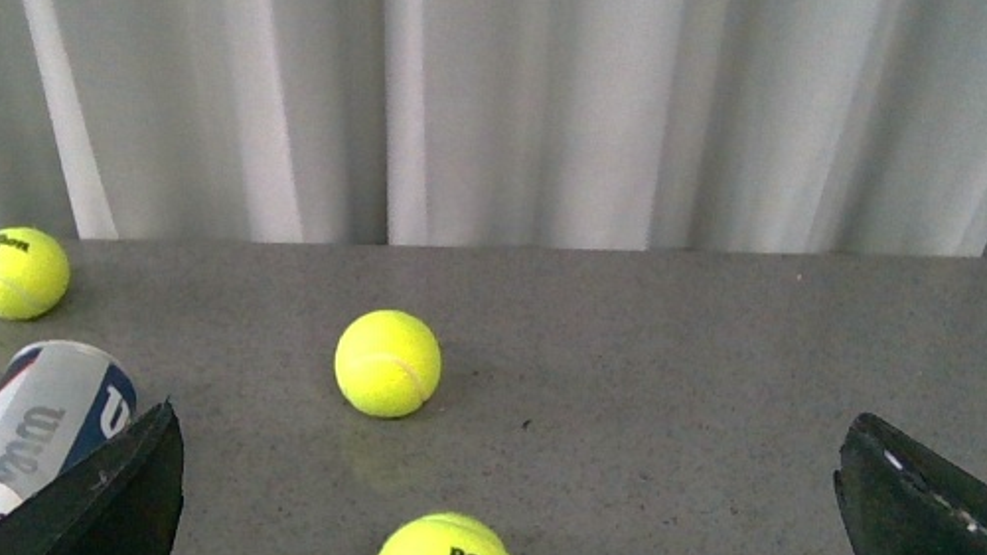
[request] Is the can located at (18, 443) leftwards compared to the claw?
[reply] Yes
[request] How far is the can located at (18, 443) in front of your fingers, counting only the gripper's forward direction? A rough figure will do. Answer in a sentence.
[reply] Depth-wise, along the approach, the can located at (18, 443) lies in front of the fingers by 21 centimeters.
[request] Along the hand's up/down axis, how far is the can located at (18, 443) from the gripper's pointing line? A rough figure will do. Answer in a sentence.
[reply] The up/down move of the end effector in its own frame that lines it up with the can located at (18, 443) is 20 centimeters down.
